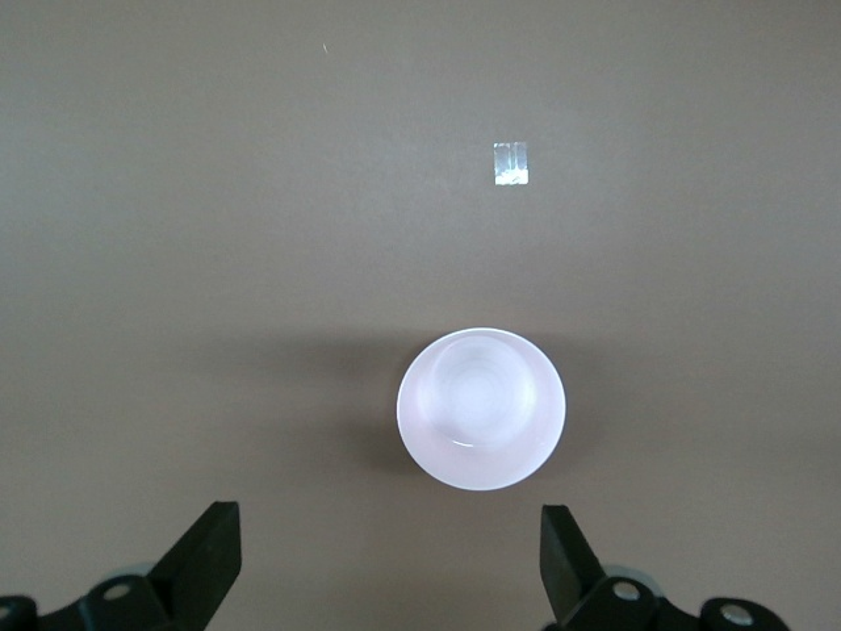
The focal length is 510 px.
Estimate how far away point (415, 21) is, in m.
0.368
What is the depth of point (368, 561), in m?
0.422
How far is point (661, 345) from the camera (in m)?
0.396
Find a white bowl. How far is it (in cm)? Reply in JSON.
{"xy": [480, 400], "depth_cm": 40.2}
